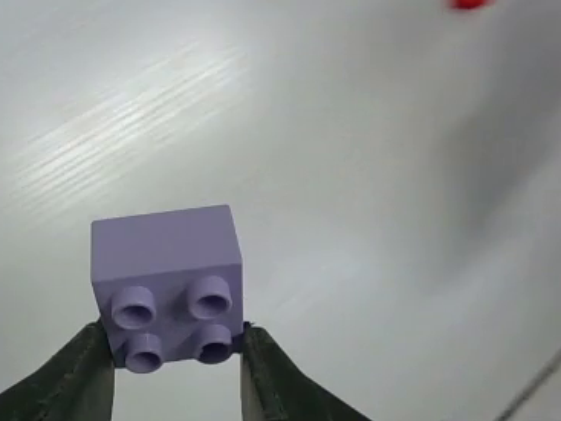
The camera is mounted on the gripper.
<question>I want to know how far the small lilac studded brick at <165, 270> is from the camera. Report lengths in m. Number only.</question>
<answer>0.123</answer>
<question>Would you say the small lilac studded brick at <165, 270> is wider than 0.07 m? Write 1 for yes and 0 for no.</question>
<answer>0</answer>
